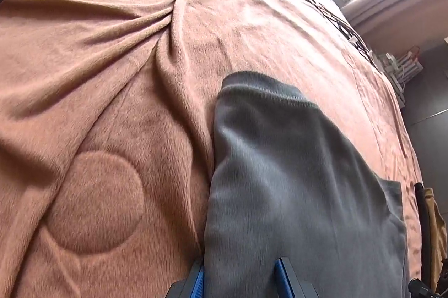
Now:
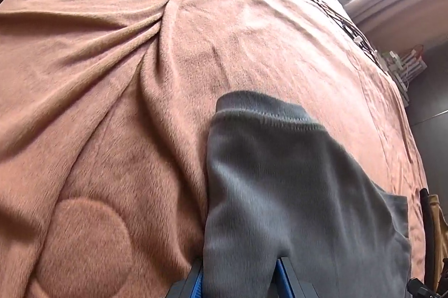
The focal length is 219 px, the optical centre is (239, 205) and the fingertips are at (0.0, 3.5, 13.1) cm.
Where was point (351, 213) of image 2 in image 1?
[346, 185]
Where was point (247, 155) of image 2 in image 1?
[249, 123]
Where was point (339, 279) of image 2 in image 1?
[337, 246]
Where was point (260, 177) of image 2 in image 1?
[262, 142]
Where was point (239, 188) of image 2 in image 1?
[242, 148]
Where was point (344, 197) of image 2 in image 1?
[338, 169]
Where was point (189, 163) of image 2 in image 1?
[199, 127]
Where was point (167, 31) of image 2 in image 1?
[177, 23]
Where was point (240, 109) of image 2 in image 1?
[243, 85]
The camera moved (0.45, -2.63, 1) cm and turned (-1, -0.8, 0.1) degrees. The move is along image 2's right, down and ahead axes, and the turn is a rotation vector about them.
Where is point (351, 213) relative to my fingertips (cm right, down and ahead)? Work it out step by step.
Match in image 1: (346, 185)
Lens distortion: too large to triangulate
Depth: about 15.8 cm
Right of the camera: about 8.9 cm
Down from the camera: about 0.6 cm
From the fingertips = (right, down, depth) - fingertips = (8.9, 0.6, 15.8) - (0.0, 3.5, 13.1) = (8.9, -2.9, 2.7) cm
Between the fingers? no
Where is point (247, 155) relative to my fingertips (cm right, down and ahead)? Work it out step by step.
Match in image 1: (249, 123)
Lens distortion: too large to triangulate
Depth: about 12.0 cm
Right of the camera = (x - centre x) * depth / focal length = (247 - 239) * 12.0 / 219 = 0.4 cm
Down from the camera = (y - centre y) * depth / focal length = (155 - 205) * 12.0 / 219 = -2.7 cm
From the fingertips = (right, down, depth) - fingertips = (0.4, -2.7, 12.0) - (0.0, 3.5, 13.1) = (0.4, -6.2, -1.1) cm
Between the fingers? no
